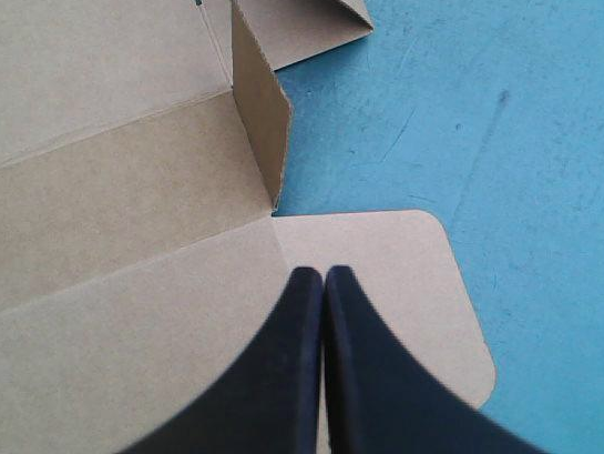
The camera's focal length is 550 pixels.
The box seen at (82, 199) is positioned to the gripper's left.
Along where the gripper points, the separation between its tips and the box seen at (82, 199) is 21.9 centimeters.
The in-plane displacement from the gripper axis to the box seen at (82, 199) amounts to 15.0 centimeters left and 7.5 centimeters down.
